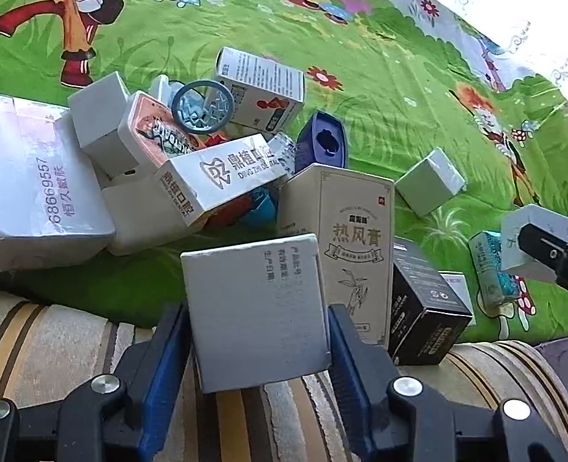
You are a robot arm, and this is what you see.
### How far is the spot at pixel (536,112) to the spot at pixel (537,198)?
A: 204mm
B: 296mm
A

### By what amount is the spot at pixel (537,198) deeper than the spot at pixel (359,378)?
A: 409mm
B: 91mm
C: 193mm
A

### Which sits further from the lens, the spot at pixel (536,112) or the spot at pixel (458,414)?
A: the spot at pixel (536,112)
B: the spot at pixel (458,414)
A

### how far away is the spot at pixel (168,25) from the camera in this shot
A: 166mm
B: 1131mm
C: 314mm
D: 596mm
C

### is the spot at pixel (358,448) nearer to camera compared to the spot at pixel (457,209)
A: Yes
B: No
A

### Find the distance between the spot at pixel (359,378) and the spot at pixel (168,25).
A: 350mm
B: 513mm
A

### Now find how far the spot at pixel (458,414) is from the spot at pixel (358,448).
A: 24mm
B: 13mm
A

